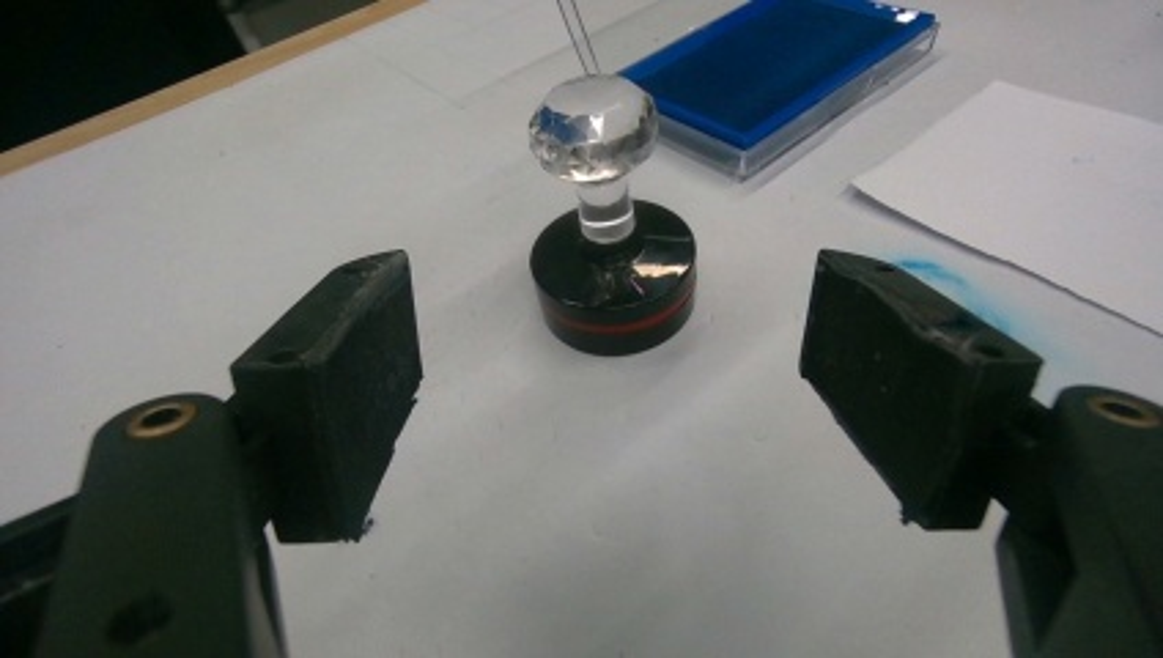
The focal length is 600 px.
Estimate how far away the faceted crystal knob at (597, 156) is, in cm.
15.7
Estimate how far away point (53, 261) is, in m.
0.264
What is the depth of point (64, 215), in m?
0.290
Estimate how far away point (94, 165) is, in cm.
32.1
